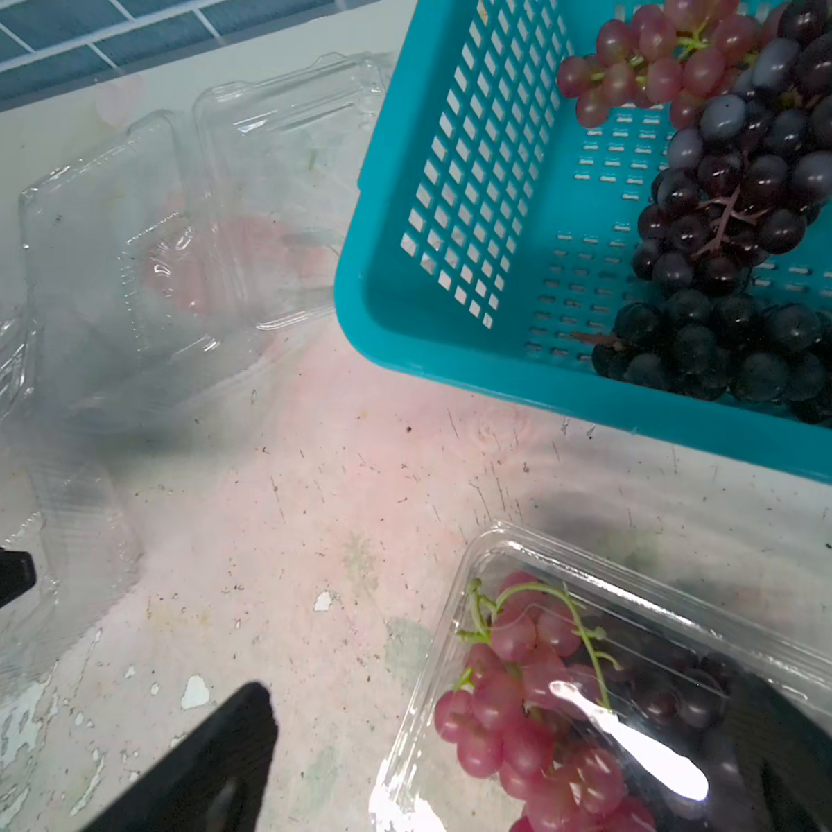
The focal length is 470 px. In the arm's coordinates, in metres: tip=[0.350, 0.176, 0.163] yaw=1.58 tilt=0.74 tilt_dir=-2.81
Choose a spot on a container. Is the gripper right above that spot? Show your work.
Container: pixel (424, 795)
Spot straight below the gripper: (556, 625)
Error right in the image ≈ -0.079 m
Error up in the image ≈ -0.088 m
Image right, in the arm's axes = (cos(yaw), sin(yaw)) = (cos(1.58), sin(1.58)) = (-0.009, 1.000)
Image up, in the arm's axes = (-sin(yaw), cos(yaw)) = (-1.000, -0.009)
Move = error right × image right + error up × image up = -0.079 × (-0.009, 1.000) + (-0.088) × (-1.000, -0.009) = (0.089, -0.078) m
Goal = tip + move = (0.350, 0.176) + (0.089, -0.078) = (0.439, 0.098) m
Distance to move = √(0.089² + (-0.078)²) = 0.118 m
Lined up (within 0.02 m)? 0.118 ≥ 0.02, so no
